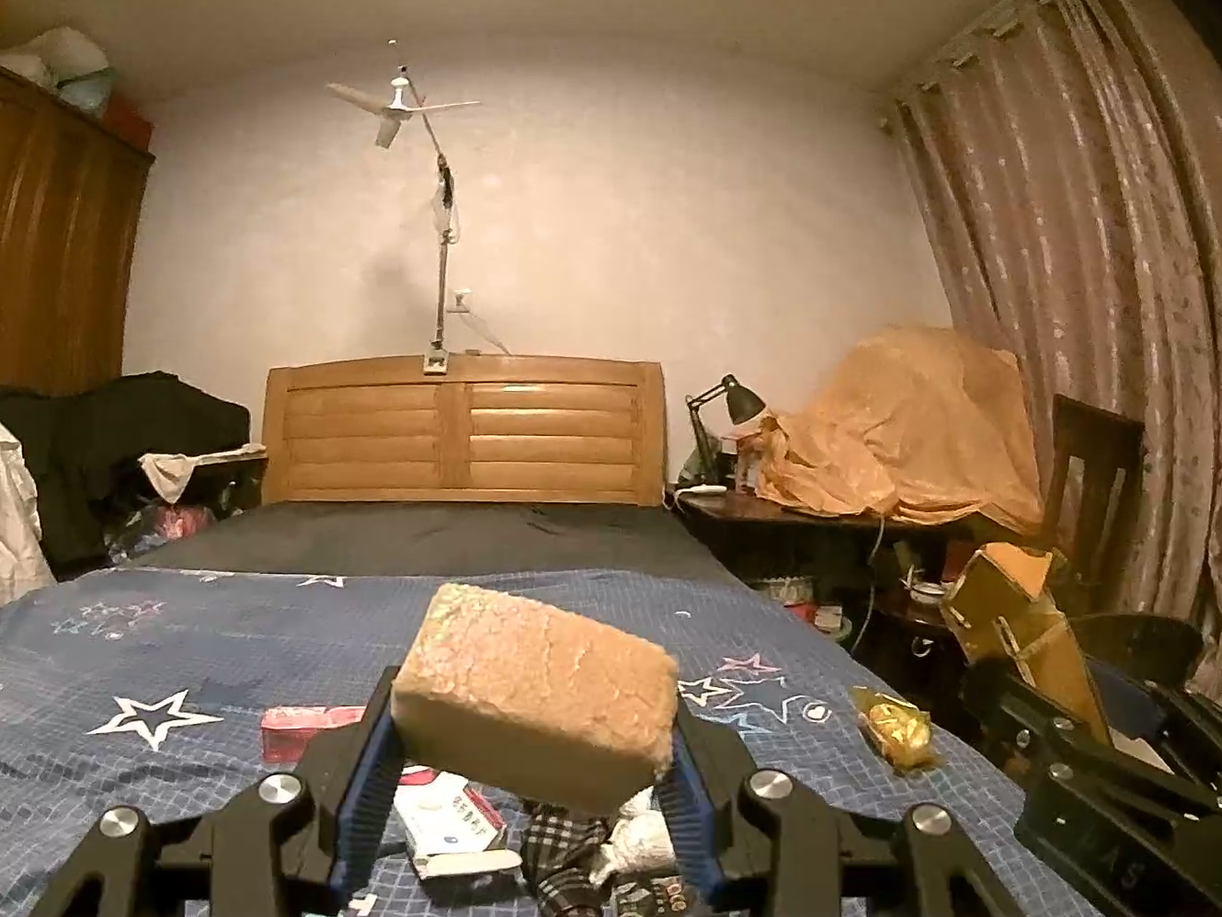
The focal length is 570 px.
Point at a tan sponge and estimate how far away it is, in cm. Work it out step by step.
Position in the image: (535, 700)
Endpoints: (406, 657), (671, 746)
Apparent span = sqrt((671 - 406)^2 + (746 - 657)^2) = 280 px
Physical span: about 4.9 cm
Depth = focal length * physical span / apparent span = 570 * 4.9 / 280 = 10.0 cm
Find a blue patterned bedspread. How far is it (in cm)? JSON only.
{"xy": [86, 696], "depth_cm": 48.2}
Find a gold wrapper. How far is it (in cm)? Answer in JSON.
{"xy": [898, 729], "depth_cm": 39.3}
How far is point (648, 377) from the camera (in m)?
1.935
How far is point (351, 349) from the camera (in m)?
1.971
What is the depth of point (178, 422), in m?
1.718
